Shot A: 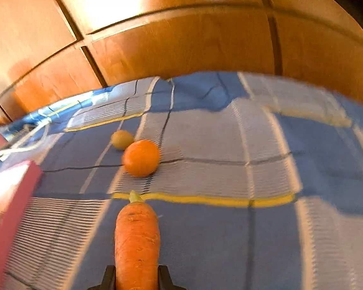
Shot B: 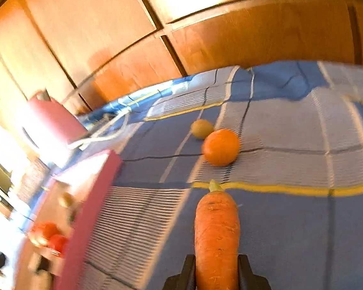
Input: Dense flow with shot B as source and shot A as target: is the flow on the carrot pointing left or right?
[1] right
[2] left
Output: [2] left
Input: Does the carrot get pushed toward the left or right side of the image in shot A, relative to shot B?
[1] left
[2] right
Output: [1] left
